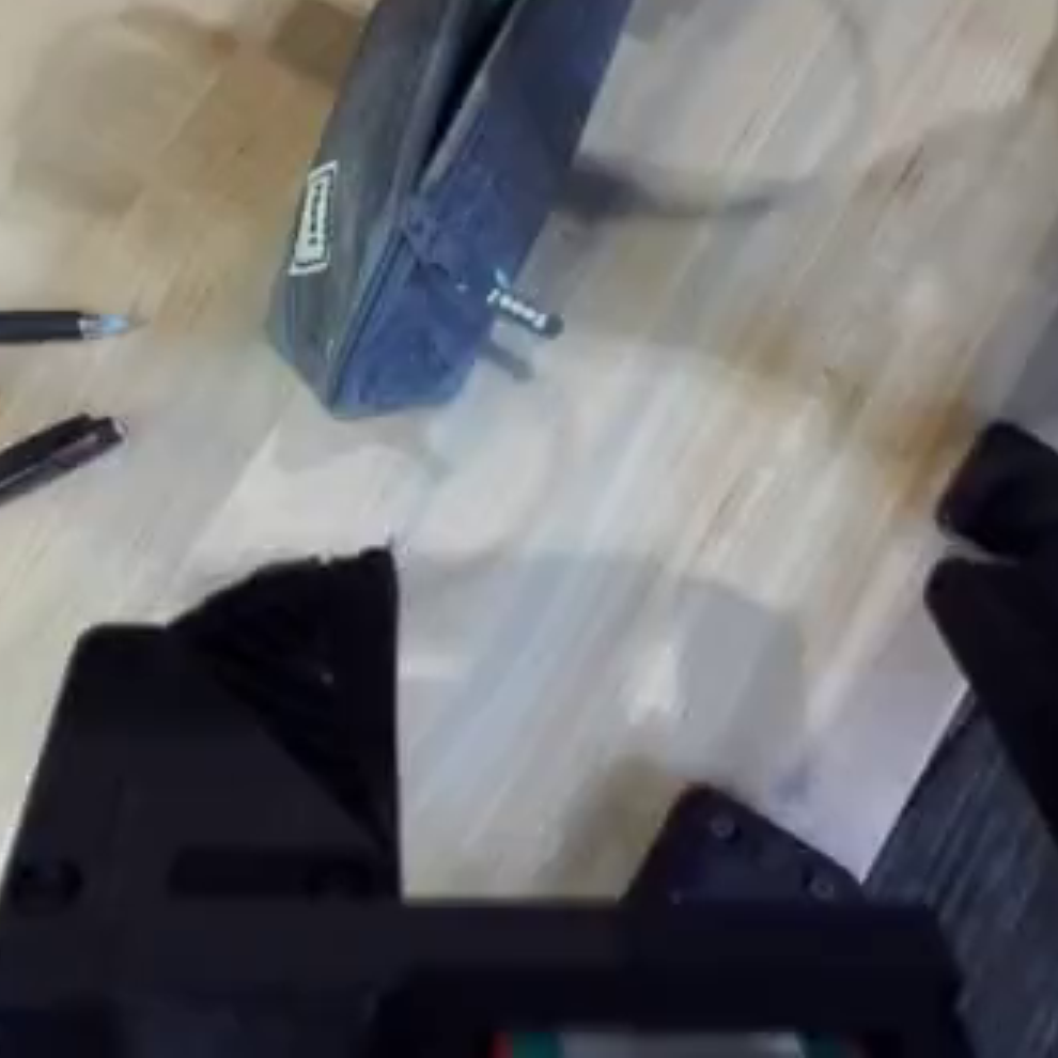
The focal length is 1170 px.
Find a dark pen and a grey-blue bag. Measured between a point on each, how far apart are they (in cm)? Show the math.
Dark pen: at (65, 447), depth: about 41.8 cm
Grey-blue bag: at (456, 123), depth: about 35.2 cm
Difference across the image: about 16.7 cm
Depth difference = 41.8 - 35.2 = 6.6 cm
Distance = sqrt(difference across the image^2 + depth difference^2) = sqrt(16.7^2 + 6.6^2) = 18.0 cm
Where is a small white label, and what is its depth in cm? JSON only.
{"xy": [315, 226], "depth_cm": 39.4}
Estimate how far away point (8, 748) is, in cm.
41.3
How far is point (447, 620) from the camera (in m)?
0.424
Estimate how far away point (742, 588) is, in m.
0.429
